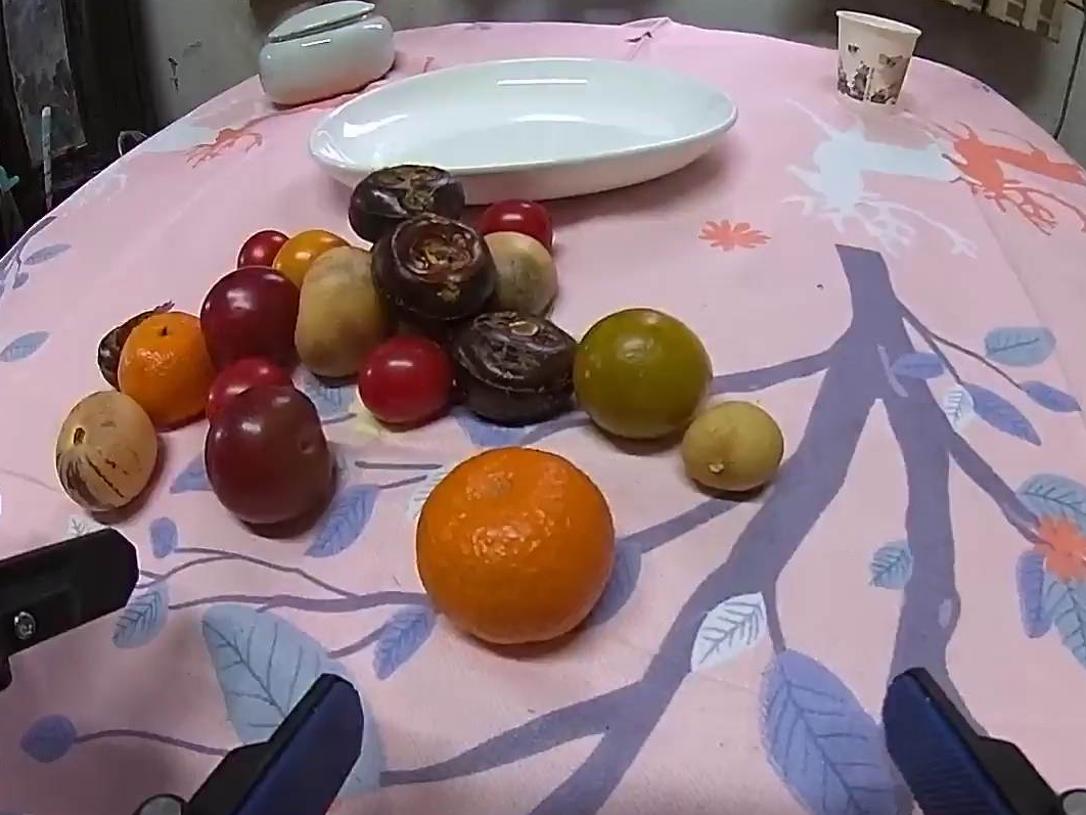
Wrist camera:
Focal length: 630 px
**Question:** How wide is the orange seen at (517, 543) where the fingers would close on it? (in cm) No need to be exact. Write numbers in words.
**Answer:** four centimetres

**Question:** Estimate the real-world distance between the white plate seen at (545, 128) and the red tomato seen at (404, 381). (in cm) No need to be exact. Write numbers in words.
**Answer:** twenty-seven centimetres

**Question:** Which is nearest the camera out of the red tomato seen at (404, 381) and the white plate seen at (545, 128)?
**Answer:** the red tomato

